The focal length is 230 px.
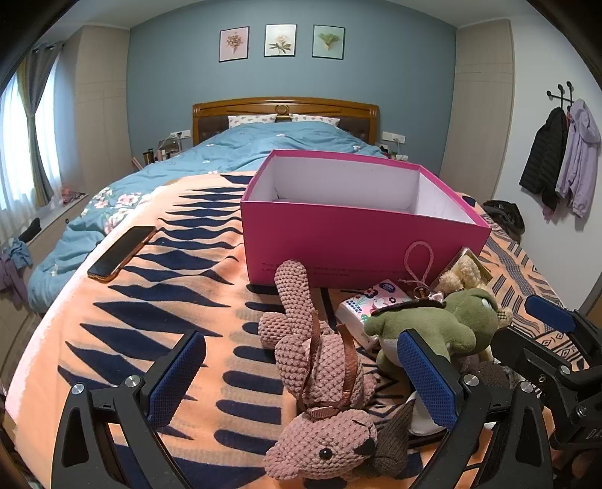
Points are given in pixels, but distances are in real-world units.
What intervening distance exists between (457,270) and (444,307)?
62 millimetres

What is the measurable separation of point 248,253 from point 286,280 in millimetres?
63

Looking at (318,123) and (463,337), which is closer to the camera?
(463,337)

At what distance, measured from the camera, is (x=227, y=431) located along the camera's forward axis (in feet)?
0.46

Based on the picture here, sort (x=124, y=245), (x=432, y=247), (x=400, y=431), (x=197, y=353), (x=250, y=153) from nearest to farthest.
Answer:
1. (x=197, y=353)
2. (x=400, y=431)
3. (x=432, y=247)
4. (x=124, y=245)
5. (x=250, y=153)

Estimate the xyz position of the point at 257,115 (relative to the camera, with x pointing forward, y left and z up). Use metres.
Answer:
(1.705, 0.390, 1.317)

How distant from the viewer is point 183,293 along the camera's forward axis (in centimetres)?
23.9

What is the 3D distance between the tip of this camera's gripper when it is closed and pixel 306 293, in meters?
0.07

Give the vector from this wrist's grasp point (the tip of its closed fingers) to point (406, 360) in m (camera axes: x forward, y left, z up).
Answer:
(-0.035, -0.049, -0.010)

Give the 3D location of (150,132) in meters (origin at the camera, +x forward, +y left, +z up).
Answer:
(1.842, 1.684, 1.477)

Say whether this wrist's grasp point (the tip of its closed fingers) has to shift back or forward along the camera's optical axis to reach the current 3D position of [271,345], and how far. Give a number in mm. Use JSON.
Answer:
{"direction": "forward", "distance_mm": 66}

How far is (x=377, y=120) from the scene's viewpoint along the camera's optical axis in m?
1.85

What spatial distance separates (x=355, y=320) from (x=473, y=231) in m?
0.17

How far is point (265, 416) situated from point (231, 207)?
0.37 metres

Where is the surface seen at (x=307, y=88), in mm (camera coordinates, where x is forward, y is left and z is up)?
(1688, -51, 1636)

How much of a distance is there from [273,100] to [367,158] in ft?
6.32

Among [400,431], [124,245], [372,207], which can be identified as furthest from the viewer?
[372,207]

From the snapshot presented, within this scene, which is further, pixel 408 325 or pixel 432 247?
pixel 432 247

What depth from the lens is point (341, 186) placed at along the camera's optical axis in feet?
1.36

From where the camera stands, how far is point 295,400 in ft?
0.55

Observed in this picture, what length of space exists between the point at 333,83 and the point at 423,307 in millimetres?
2277

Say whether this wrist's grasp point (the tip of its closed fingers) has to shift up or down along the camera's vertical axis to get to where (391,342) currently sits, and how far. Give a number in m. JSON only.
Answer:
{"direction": "down", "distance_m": 0.020}

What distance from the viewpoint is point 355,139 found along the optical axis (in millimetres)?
1695

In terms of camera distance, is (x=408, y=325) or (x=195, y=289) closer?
(x=408, y=325)

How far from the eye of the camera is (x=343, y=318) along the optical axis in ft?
0.74

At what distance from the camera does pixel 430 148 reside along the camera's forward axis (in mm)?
1958

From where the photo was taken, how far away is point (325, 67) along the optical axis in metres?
1.55
